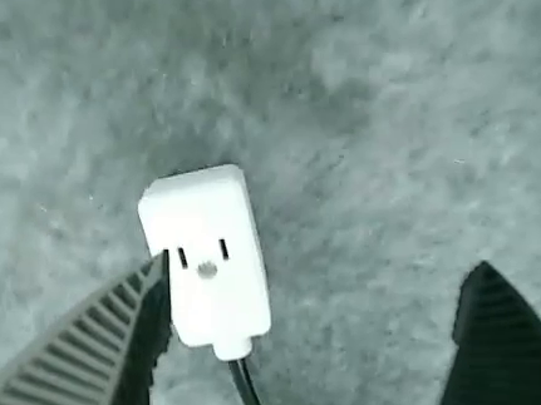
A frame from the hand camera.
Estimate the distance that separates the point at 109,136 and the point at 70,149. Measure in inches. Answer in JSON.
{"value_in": 0.6}
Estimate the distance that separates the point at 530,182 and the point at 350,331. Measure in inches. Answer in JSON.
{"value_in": 3.1}
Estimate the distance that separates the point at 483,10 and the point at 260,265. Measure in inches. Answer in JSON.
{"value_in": 4.0}
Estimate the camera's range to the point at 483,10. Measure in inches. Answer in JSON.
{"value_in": 6.7}
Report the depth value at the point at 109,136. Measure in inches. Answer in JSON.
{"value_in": 7.1}
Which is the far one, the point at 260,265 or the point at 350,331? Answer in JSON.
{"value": "point at 350,331"}
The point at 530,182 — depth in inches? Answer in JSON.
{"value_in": 7.4}
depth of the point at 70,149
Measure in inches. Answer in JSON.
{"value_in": 7.2}
